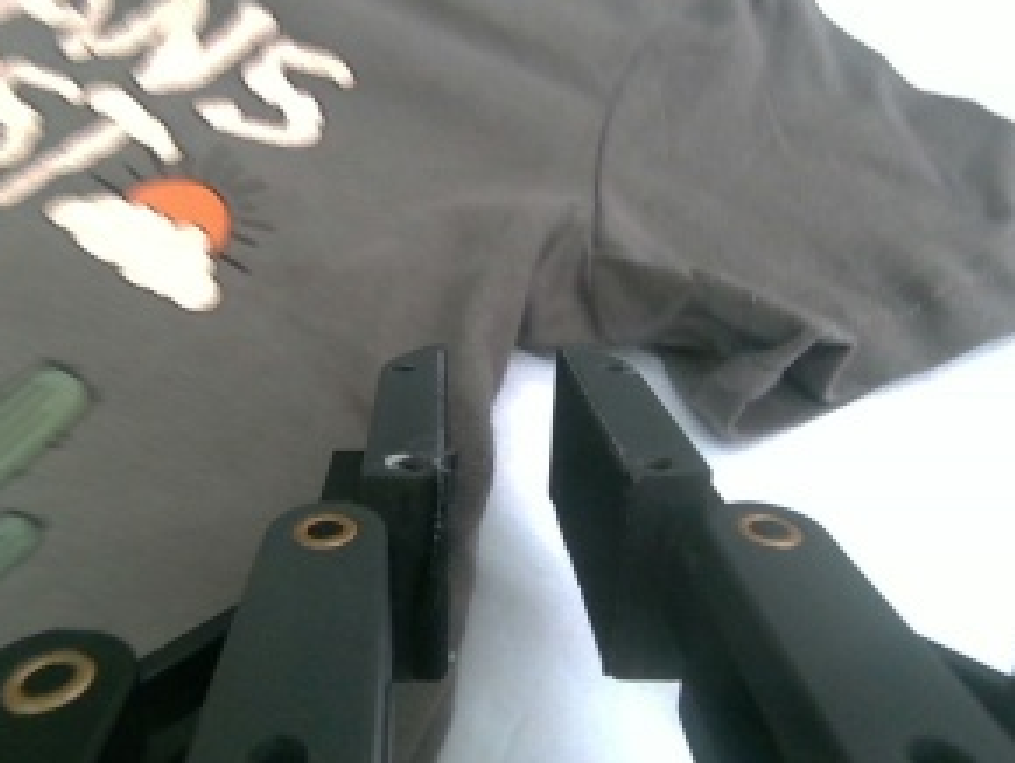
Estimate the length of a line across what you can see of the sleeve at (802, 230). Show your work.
True size ≈ 9.0 cm
Opposite edges: (612, 105), (974, 344)
Size in pixels = √((974 − 612)² + (344 − 105)²) = 434 px
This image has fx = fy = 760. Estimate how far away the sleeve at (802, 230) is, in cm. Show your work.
Depth = focal length × true size / size in pixels = 760 × 9.0 / 434 = 15.8 cm
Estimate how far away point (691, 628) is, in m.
0.067
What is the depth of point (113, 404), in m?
0.124
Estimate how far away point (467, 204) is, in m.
0.158
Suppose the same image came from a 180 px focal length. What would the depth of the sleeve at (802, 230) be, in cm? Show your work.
Depth = focal length × true size / size in pixels = 180 × 9.0 / 434 = 3.7 cm
